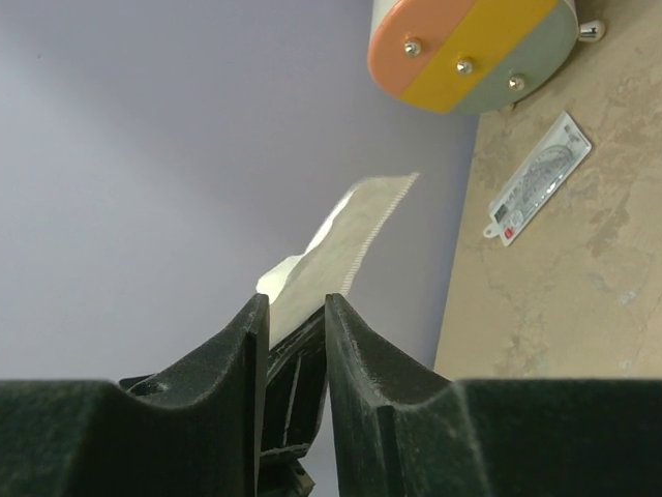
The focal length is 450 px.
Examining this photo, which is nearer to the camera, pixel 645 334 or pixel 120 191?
pixel 645 334

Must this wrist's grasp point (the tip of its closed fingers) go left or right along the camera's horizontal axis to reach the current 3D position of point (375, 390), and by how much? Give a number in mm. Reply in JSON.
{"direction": "right", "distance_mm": 19}

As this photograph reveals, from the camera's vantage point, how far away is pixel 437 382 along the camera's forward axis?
0.078 meters

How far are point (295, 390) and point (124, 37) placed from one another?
0.646 metres

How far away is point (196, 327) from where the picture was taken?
70.8 centimetres

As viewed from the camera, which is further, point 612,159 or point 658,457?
point 612,159

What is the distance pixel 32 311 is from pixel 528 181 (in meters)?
0.747

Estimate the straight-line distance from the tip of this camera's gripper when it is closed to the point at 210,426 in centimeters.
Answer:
9.3

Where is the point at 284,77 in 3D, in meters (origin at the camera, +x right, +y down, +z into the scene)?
(-0.075, -0.274, 0.719)

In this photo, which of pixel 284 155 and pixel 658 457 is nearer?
pixel 658 457

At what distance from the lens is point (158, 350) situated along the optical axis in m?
0.696

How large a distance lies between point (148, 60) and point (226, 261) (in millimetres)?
329

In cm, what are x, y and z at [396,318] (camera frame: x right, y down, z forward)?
(11.3, 12.2, 79.0)

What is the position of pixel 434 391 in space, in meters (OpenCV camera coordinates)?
(0.016, 0.023, 0.072)

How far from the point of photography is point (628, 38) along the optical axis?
0.521 meters

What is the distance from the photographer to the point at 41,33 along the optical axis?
632 millimetres

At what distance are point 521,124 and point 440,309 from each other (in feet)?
1.080

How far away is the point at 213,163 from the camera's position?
0.700 meters

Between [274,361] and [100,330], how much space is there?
1.847 ft

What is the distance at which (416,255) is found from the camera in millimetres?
792

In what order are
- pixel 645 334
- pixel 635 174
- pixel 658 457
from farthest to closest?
pixel 635 174, pixel 645 334, pixel 658 457

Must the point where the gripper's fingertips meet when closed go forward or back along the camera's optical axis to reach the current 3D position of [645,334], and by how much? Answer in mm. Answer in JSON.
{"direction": "forward", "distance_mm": 294}

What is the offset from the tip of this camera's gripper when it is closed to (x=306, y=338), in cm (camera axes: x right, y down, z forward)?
(-0.1, 2.9, 8.2)

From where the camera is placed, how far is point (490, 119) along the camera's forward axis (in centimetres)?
74.2

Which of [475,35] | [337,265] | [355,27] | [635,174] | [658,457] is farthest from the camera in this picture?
[355,27]

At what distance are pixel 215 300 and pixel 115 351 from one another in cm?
17.5

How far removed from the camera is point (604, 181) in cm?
51.8
